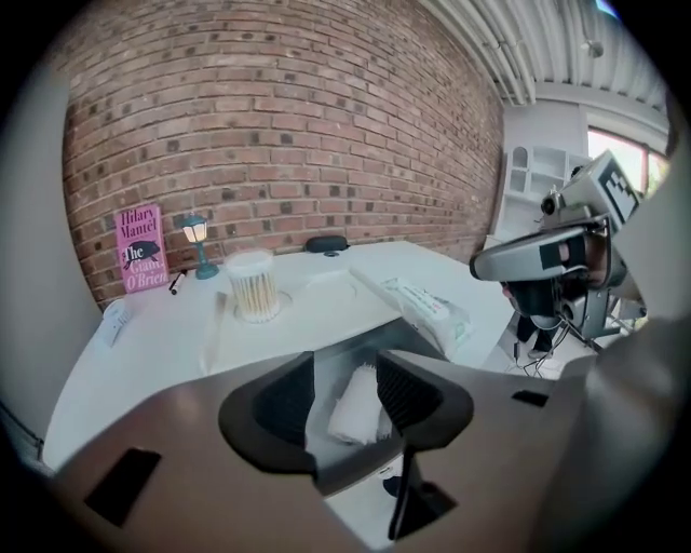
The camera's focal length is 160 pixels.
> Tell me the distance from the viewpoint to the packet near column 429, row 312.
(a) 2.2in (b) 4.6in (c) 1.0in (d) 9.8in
d
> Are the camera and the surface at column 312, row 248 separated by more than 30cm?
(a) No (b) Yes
b
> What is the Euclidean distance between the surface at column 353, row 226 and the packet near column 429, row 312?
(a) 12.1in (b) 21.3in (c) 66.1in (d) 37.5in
b
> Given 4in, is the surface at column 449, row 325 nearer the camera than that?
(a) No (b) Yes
a
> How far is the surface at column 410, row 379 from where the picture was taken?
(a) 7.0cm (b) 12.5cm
a
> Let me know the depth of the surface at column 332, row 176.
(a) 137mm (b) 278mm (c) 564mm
c
